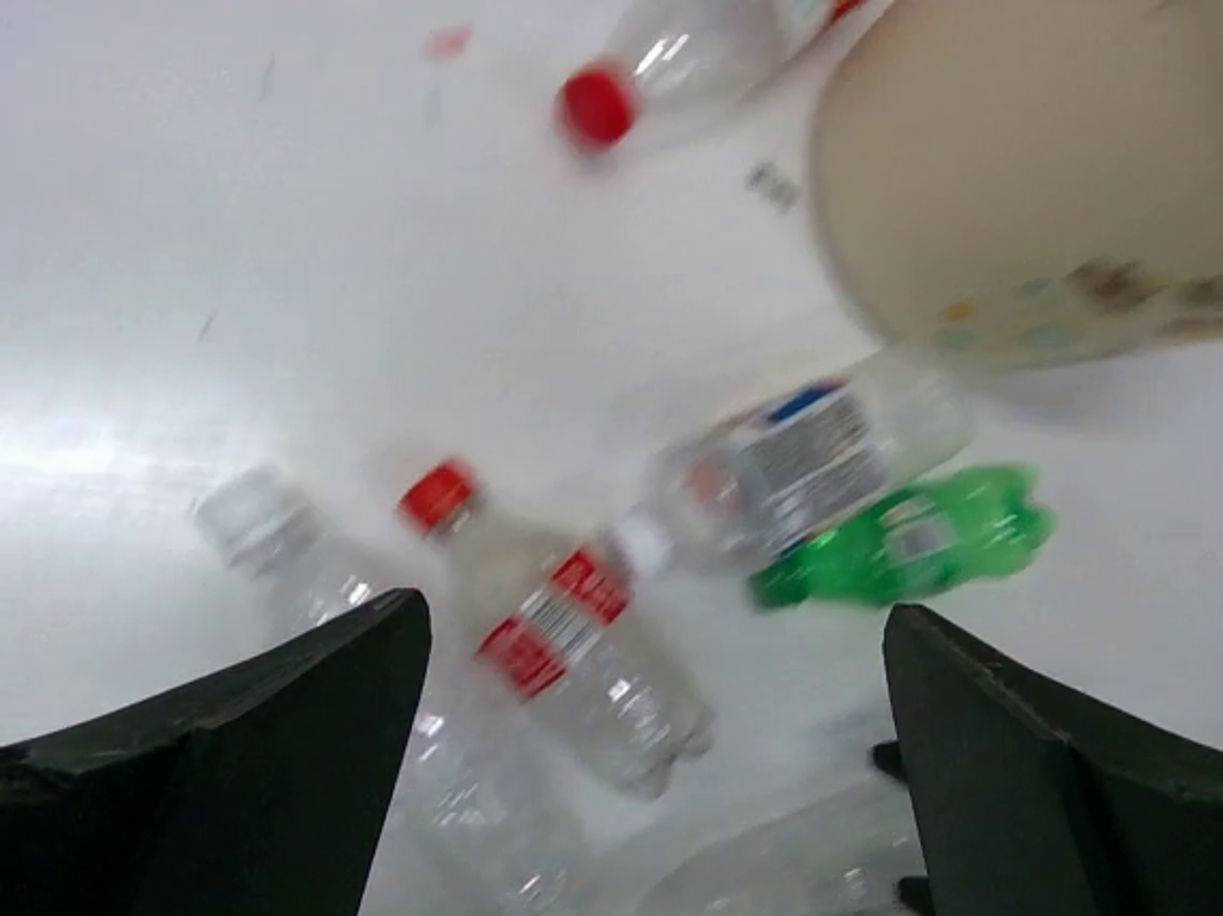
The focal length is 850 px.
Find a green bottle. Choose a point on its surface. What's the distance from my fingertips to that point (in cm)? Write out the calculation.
Where the fingertips would meet: pixel (652, 617), depth ≈ 14.9 cm
Green bottle: pixel (936, 535), depth ≈ 40.6 cm
Forward = object depth − fingertip depth = 40.6 − 14.9 = 25.7 cm
Right of the fingertips ≈ 12.6 cm
Down from the fingertips ≈ -1.1 cm
Total distance = √(forward² + right² + down²) = √(25.7² + 12.6² + (-1.1)²) = 28.6 cm
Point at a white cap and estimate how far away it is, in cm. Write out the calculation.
Pixel: (249, 509)
Edges: (229, 484), (271, 538)
Size in pixels = √((271 − 229)² + (538 − 484)²) = 68 px
Real size ≈ 2.4 cm
Depth = focal length × real size / size in pixels = 850 × 2.4 / 68 = 30.0 cm
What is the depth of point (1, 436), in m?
0.289
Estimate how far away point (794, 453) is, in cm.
36.5
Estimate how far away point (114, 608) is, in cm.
30.3
